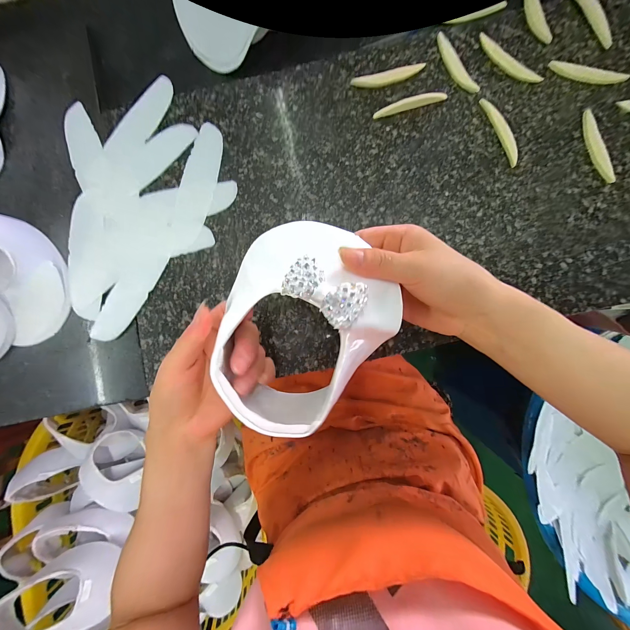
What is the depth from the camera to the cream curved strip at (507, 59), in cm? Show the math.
Opposite edges: (479, 36), (540, 82)
Actual size across the view ≈ 8.4 cm
Size in the image = √((540 - 479)² + (82 - 36)²) = 76 px
Focal length ≈ 270 px
Distance = focal length × actual size / size in the image = 270 × 8.4 / 76 = 29.8 cm
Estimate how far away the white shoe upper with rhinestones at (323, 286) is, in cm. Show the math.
Opposite edges: (365, 241), (227, 408)
Actual size across the view ≈ 16.5 cm
Size in the image = √((365 - 227)² + (408 - 241)²) = 217 px
Distance = focal length × actual size / size in the image = 270 × 16.5 / 217 = 20.5 cm
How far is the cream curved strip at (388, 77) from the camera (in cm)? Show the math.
Opposite edges: (350, 85), (424, 67)
Actual size across the view ≈ 8.5 cm
Size in the image = √((424 - 350)² + (85 - 67)²) = 76 px
Distance = focal length × actual size / size in the image = 270 × 8.5 / 76 = 30.2 cm
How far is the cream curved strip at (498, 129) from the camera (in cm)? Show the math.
Opposite edges: (482, 98), (516, 165)
Actual size across the view ≈ 8.2 cm
Size in the image = √((516 - 482)² + (165 - 98)²) = 75 px
Distance = focal length × actual size / size in the image = 270 × 8.2 / 75 = 29.5 cm
